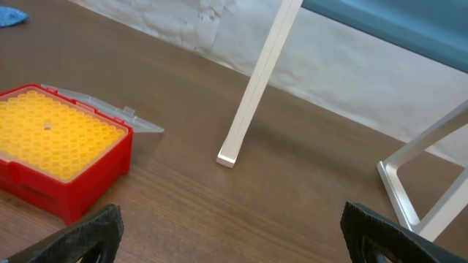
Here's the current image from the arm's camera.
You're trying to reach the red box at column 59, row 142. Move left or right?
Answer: left
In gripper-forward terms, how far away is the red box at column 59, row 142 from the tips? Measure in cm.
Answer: 10.2
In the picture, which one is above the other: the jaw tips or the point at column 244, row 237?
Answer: the jaw tips
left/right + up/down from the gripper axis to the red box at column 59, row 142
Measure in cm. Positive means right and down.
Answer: [-15.3, 3.2]
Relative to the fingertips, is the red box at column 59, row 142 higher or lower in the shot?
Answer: higher
